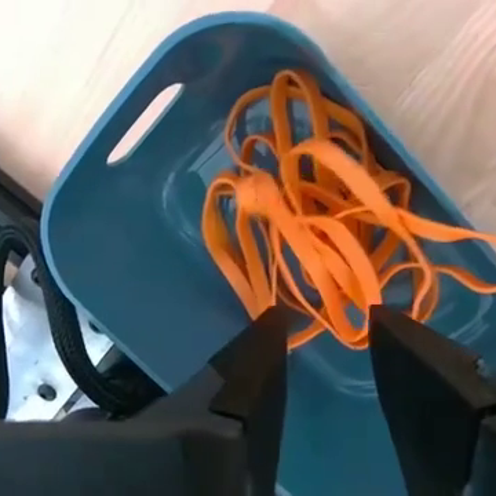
Moving forward 6.4 cm along where it's aimed, does the hand stay short of the small blue basket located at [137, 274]? (Y/N) -> N
Camera view: the small blue basket left or right of the gripper? -> Left
